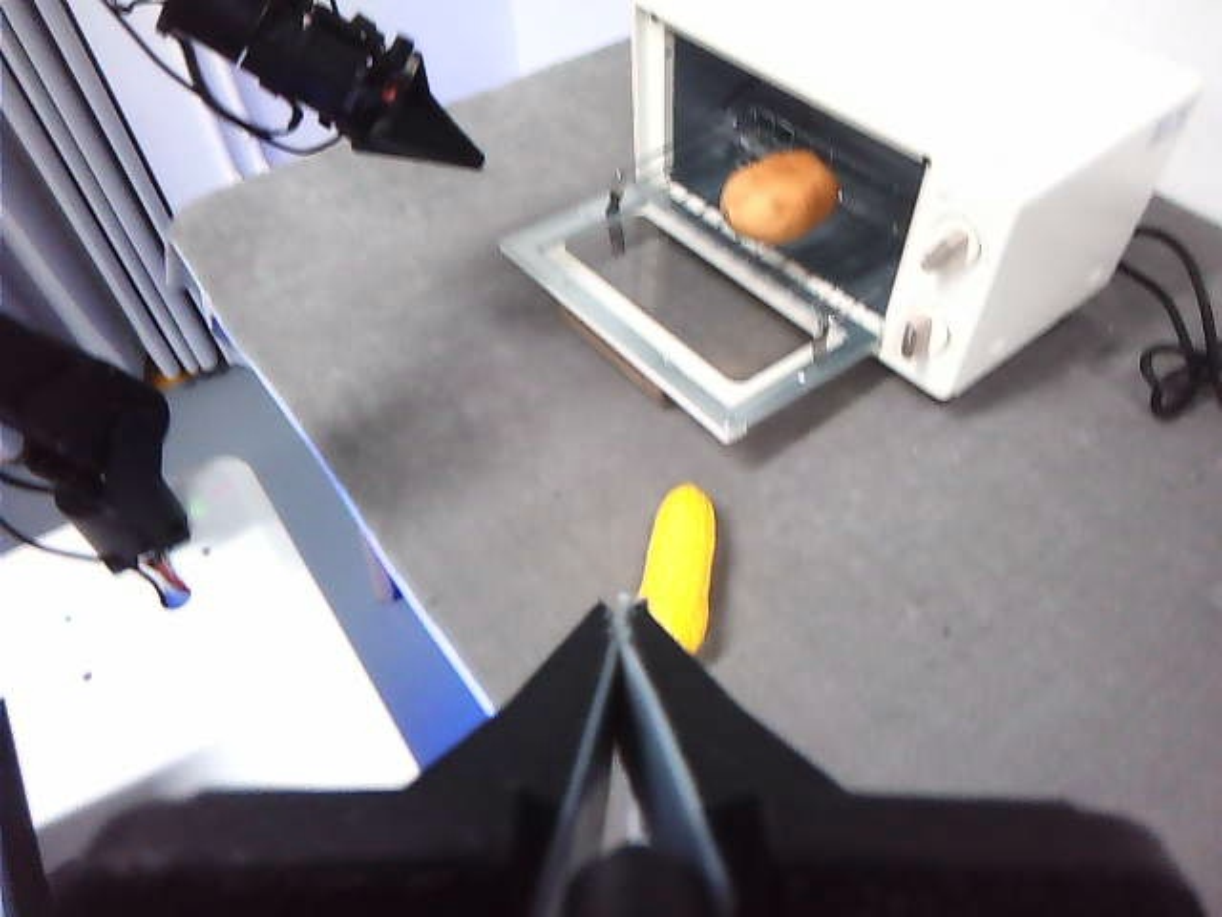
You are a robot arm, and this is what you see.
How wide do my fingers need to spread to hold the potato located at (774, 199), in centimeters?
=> That'd be about 8.2 centimeters.
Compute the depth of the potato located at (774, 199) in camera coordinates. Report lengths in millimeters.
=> I'd estimate 616 millimeters.
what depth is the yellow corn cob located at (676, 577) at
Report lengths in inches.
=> Around 21.0 inches.
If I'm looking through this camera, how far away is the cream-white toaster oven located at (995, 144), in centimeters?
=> Approximately 52.4 centimeters.
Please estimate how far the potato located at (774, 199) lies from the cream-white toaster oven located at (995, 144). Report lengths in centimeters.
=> That's roughly 15.0 centimeters.
